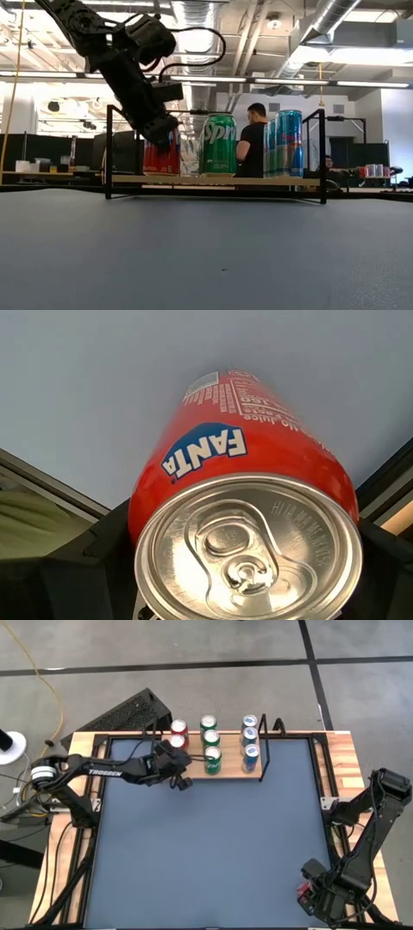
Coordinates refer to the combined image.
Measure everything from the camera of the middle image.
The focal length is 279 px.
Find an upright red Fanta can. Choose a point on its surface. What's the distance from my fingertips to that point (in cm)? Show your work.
Where the fingertips would meet: at (236, 513), depth ~ 10.9 cm
Upright red Fanta can: at (244, 517), depth ~ 6.5 cm
Ahead = object depth - fingertip depth = 6.5 - 10.9 = -4.4 cm
Right of the fingertips ~ -0.2 cm
Down from the fingertips ~ -0.7 cm
Straight-line distance = sqrt(ahead**2 + right**2 + down**2) = sqrt((-4.4)**2 + (-0.2)**2 + (-0.7)**2) = 4.5 cm
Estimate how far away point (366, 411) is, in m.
0.170
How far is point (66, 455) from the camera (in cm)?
20.5
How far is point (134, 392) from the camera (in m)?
0.180
